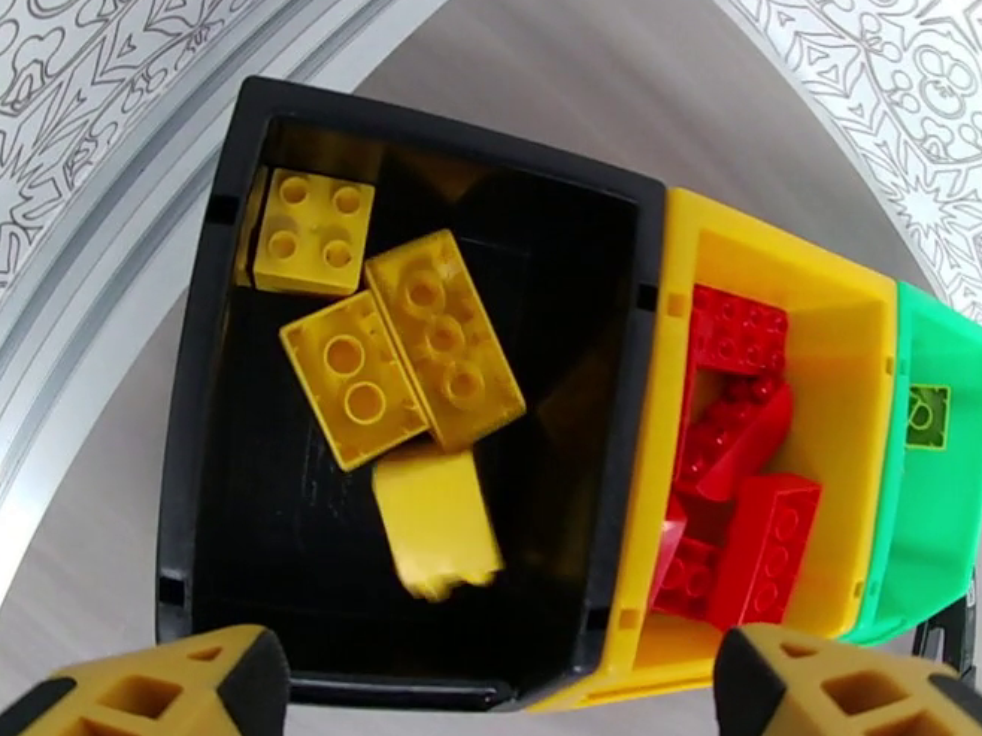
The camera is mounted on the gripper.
With respect to the gripper's fingertips, which is closer: the yellow bin near (655, 423) or the green lego near (927, 417)?
The yellow bin

Horizontally in the photo, is the path from the green lego near (927, 417) to the black bin near (208, 423) to the right or to the left?
Left

To get the yellow bin near (655, 423) over to the green bin near (961, 438), would it have to move closer to the camera or farther from the camera?
Farther

Looking at the picture, is the green bin near (961, 438) to the right or to the left of the fingertips?
Right

The green bin near (961, 438) doesn't move, so does the black bin near (208, 423) have to travel farther from the camera or closer to the camera to get to it?
Farther

